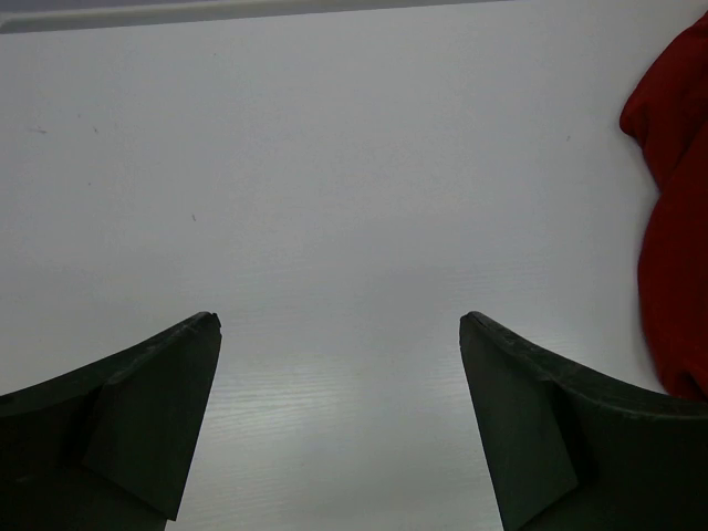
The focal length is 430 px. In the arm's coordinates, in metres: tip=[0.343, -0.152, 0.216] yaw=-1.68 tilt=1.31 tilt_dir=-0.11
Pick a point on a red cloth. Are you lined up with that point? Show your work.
Red cloth: at (665, 115)
Where the gripper would land, going straight down: (345, 398)
Gap right in the image ≈ 0.291 m
Gap up in the image ≈ 0.242 m
Image right, in the arm's axes = (cos(yaw), sin(yaw)) = (cos(-1.68), sin(-1.68)) = (-0.109, -0.994)
Image up, in the arm's axes = (-sin(yaw), cos(yaw)) = (0.994, -0.109)
Move = gap right * image right + gap up * image up = 0.291 * (-0.109, -0.994) + 0.242 * (0.994, -0.109) = (0.209, -0.316) m
New position = tip + move = (0.343, -0.152) + (0.209, -0.316) = (0.552, -0.468) m
Distance to move = sqrt(0.209^2 + (-0.316)^2) = 0.379 m
Lined up (within 0.02 m)? 0.379 >= 0.02, so no
